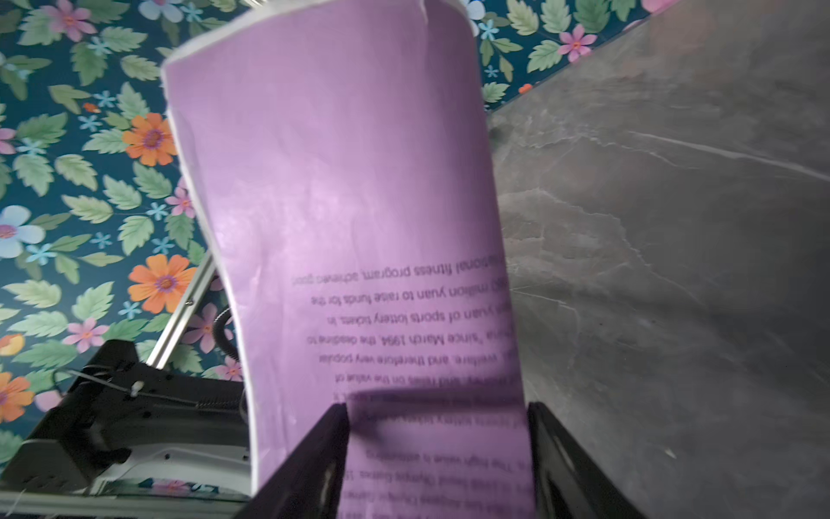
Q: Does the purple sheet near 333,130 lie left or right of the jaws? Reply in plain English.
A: To reach the purple sheet near 333,130, the hand has to go left.
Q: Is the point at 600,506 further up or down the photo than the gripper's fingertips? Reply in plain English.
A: The point at 600,506 is further down in the photo.
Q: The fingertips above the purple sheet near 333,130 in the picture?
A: No.
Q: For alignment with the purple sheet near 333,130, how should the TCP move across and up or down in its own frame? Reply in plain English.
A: Aligning the claw with the purple sheet near 333,130 in the gripper's frame takes 29 mm left and 80 mm up.
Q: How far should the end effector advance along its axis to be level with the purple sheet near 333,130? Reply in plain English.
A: In the gripper's forward direction, the gap from the tips to the purple sheet near 333,130 measures 28 mm.
